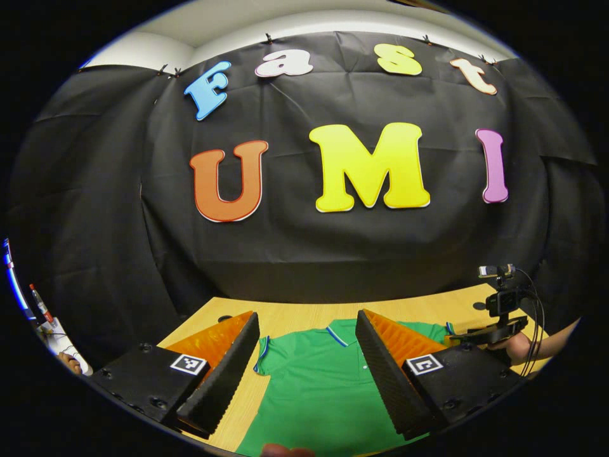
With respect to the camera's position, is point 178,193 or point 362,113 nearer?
point 362,113

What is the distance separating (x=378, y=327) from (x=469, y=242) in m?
0.617

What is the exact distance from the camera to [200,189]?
25.25 inches

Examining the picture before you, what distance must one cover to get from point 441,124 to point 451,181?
22.0 centimetres

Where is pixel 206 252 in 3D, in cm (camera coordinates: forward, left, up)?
(66.2, 35.2, -9.7)

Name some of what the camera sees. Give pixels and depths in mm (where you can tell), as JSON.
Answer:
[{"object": "light wooden table", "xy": [302, 314], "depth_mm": 559}, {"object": "black cloth back wall", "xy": [314, 254], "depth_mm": 590}, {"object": "green short-sleeved polo shirt", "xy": [314, 387]}]

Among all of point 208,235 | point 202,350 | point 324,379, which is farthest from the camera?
point 208,235

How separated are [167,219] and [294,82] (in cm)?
72.8

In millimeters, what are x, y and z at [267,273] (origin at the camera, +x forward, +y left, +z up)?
(631, 120, -163)

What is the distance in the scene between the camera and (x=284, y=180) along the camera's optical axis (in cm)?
58.9

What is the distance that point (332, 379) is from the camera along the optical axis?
0.927ft

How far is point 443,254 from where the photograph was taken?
521 millimetres

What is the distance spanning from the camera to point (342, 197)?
0.555 meters

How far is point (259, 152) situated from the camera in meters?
0.595

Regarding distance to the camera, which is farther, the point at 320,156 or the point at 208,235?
the point at 208,235

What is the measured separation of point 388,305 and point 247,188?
0.605m

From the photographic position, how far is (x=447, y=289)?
1.789 feet

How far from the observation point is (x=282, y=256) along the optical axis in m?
0.611
